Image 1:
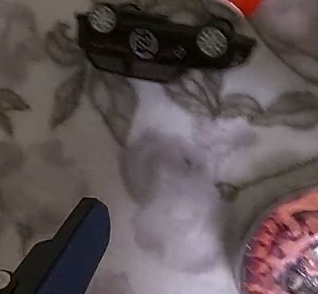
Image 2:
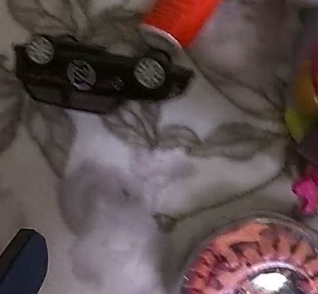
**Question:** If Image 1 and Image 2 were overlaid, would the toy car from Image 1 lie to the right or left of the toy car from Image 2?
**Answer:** right

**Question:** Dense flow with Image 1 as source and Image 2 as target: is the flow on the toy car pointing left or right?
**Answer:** left

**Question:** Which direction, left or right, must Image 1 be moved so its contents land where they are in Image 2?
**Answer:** left

